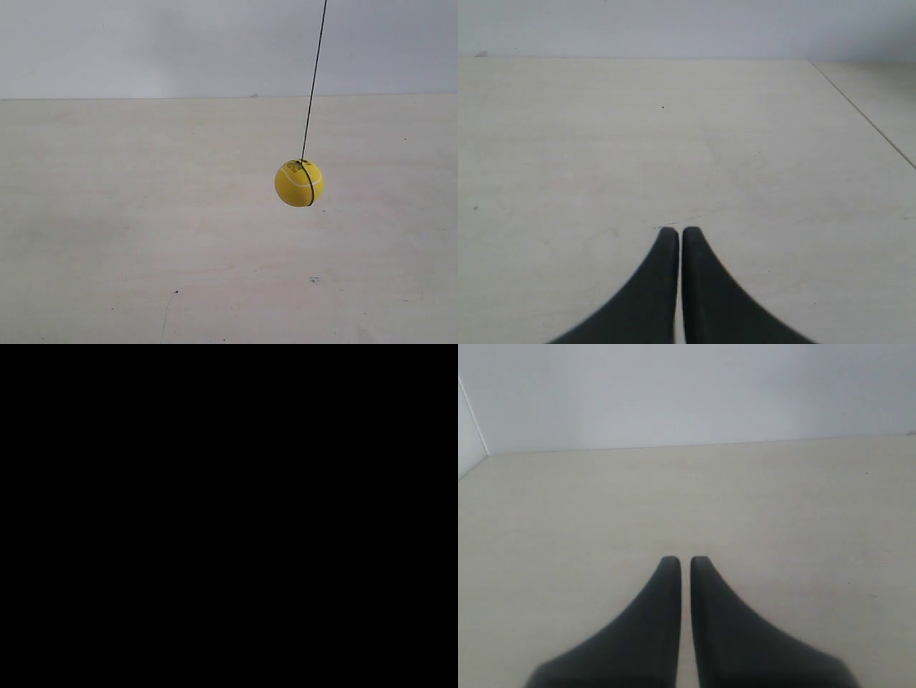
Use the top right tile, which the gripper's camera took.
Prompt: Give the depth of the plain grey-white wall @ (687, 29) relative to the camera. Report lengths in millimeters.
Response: approx. 600 millimeters

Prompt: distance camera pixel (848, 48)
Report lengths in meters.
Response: approx. 0.664 meters

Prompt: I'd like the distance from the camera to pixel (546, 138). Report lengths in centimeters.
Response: approx. 42.3 centimeters

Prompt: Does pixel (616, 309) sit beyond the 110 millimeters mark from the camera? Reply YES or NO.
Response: NO

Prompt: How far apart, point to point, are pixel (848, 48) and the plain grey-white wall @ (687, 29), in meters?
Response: approx. 0.308 meters

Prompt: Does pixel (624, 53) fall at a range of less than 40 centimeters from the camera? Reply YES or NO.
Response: NO

